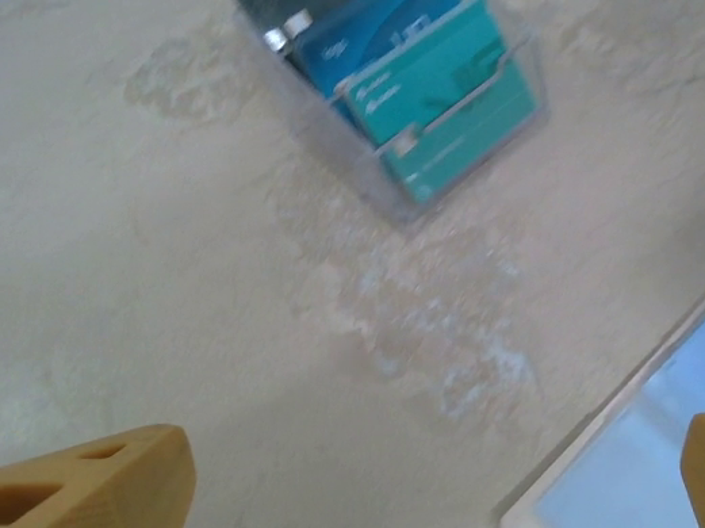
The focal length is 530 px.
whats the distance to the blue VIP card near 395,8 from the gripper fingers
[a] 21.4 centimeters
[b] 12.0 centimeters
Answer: a
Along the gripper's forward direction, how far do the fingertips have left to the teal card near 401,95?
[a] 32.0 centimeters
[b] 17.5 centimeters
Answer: b
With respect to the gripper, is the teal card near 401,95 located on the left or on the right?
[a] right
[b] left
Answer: b
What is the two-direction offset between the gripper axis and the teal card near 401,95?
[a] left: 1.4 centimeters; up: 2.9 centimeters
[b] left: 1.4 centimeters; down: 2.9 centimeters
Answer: a
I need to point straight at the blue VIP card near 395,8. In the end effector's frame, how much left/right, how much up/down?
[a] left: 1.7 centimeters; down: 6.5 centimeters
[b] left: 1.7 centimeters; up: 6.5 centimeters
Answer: b
